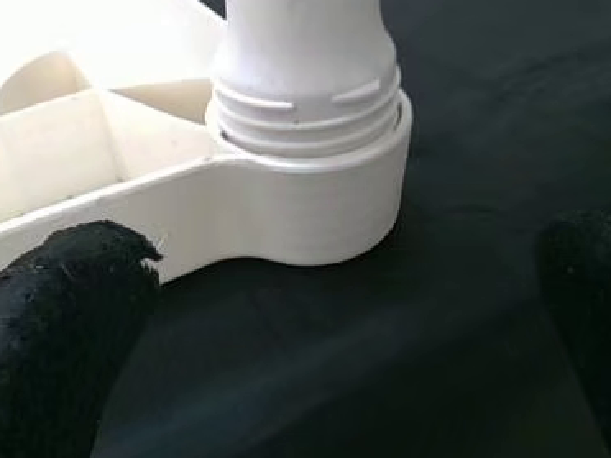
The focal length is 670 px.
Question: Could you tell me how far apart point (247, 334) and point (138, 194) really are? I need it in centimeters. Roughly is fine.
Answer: roughly 5 cm

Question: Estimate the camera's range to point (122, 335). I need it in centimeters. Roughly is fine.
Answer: roughly 9 cm

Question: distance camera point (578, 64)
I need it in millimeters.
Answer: roughly 282 mm

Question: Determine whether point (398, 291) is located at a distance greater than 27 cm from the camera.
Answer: no

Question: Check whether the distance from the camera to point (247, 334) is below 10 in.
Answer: yes

